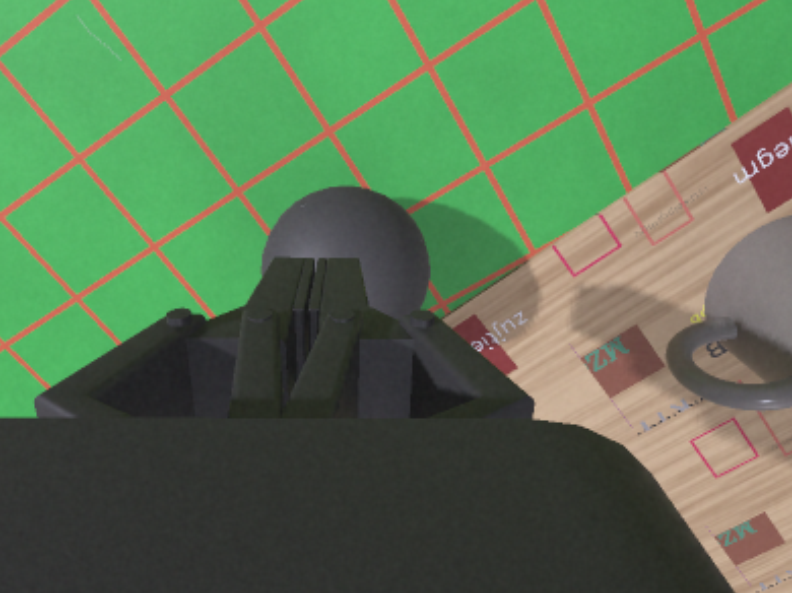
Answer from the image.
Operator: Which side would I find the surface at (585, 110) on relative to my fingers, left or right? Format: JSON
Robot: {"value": "right"}
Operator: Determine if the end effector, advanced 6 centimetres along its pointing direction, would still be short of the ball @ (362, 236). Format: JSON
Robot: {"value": false}
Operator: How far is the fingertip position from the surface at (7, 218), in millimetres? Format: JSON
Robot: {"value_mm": 180}
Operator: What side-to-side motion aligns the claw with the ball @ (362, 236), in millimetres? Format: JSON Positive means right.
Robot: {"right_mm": 12}
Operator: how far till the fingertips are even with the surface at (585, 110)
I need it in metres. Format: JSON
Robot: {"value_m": 0.099}
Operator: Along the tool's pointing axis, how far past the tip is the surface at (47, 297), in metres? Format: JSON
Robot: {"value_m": 0.104}
